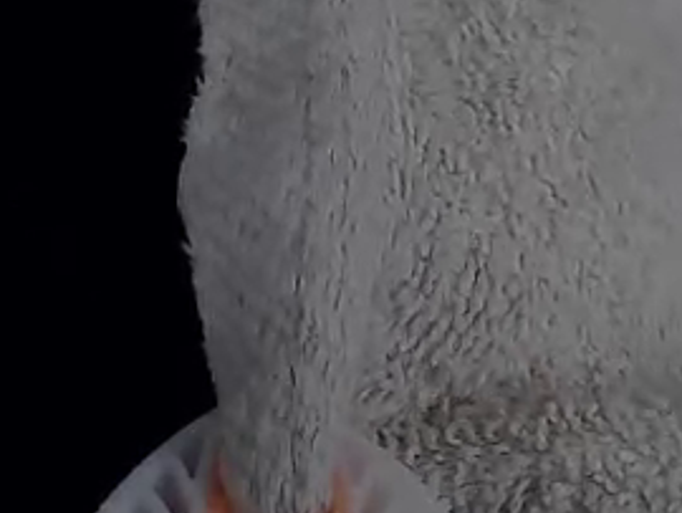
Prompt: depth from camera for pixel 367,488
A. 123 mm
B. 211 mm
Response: A

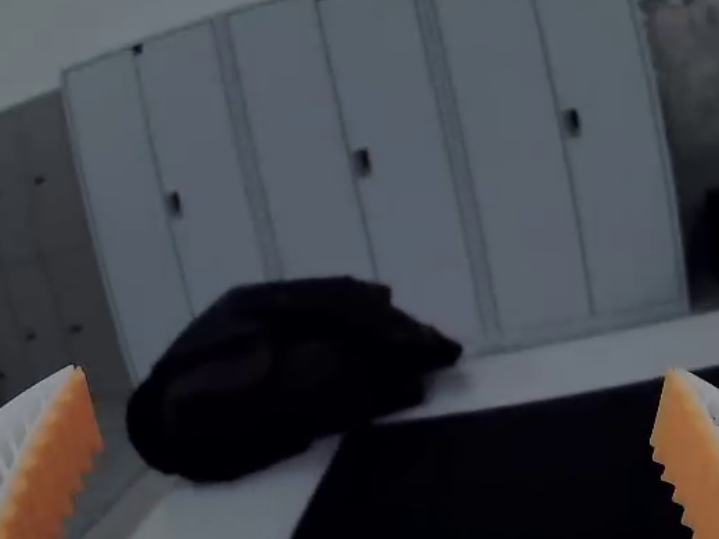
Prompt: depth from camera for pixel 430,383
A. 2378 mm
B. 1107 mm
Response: B

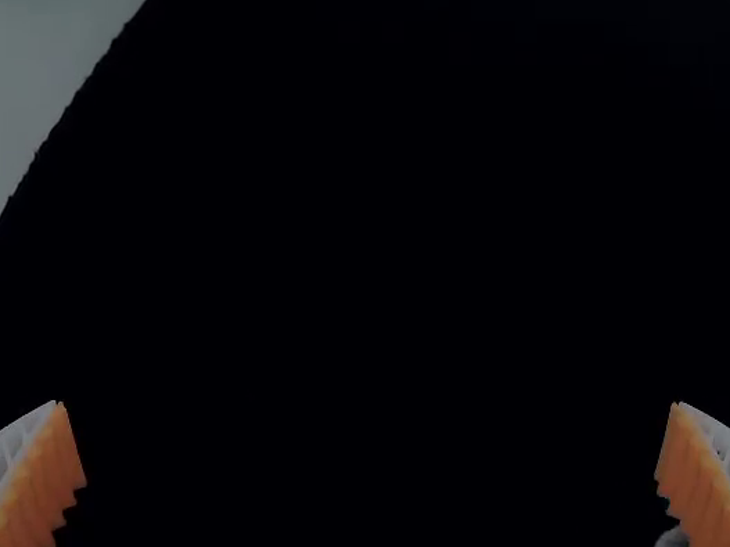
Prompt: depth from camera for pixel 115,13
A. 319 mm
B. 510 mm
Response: B

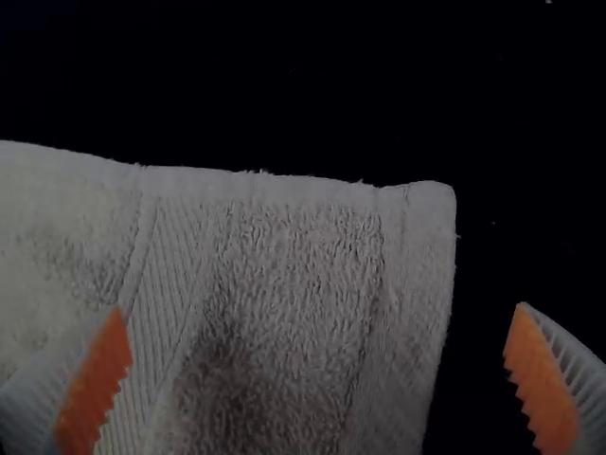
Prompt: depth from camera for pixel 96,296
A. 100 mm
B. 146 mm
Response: B

